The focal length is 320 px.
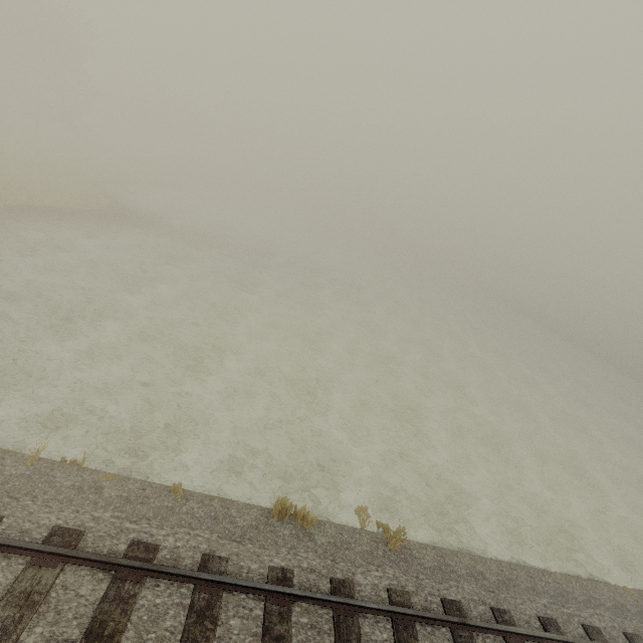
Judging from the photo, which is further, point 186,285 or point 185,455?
point 186,285

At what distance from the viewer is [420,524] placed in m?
10.9

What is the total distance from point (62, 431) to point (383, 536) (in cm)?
943

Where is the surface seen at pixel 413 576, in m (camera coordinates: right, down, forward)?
(2.27, 6.29, 7.95)

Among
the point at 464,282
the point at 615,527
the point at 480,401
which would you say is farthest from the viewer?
the point at 464,282

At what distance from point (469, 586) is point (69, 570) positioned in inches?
354

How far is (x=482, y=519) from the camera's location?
12.2 meters

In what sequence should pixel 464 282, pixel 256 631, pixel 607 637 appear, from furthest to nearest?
pixel 464 282
pixel 607 637
pixel 256 631

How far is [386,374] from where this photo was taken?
19844 millimetres

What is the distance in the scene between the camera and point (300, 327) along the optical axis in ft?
68.7

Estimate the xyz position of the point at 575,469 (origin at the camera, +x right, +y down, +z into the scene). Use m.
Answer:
(14.31, 8.36, 18.14)

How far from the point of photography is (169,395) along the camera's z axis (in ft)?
38.7

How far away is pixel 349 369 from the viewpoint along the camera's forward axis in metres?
18.6

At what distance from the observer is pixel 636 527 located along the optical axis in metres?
15.4

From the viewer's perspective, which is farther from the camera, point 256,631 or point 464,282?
point 464,282

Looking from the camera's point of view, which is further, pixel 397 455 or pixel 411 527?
pixel 397 455

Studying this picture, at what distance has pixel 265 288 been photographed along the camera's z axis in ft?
78.9

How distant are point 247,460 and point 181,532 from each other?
12.4 ft

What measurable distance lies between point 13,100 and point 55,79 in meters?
7.28

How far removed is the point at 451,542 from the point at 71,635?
10.4m

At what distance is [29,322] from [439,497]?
55.5 feet
